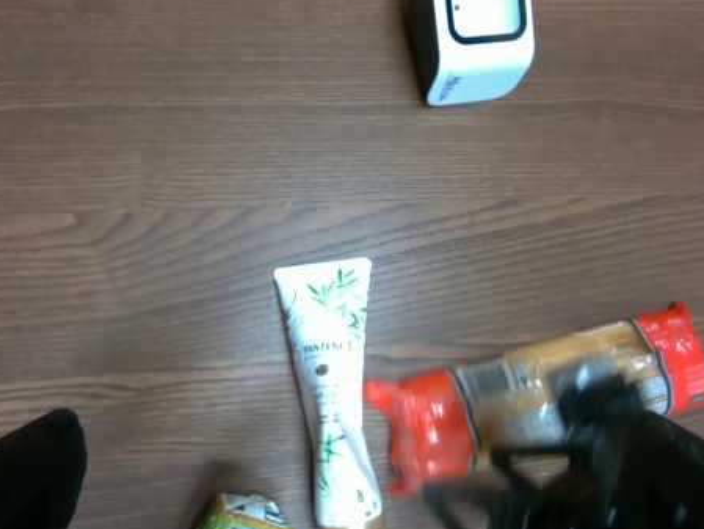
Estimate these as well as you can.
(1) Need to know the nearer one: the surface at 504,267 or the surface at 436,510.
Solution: I'd say the surface at 436,510.
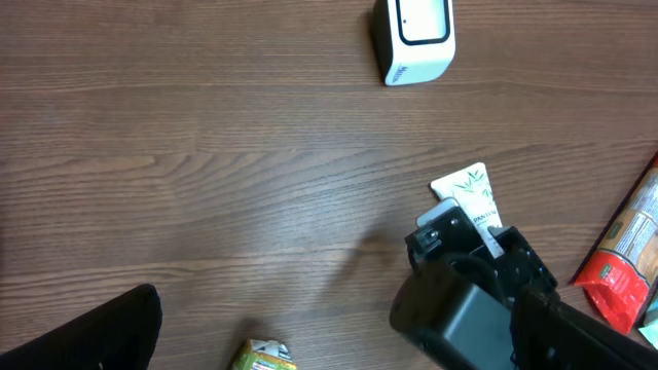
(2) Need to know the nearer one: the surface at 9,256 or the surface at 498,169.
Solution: I'd say the surface at 9,256.
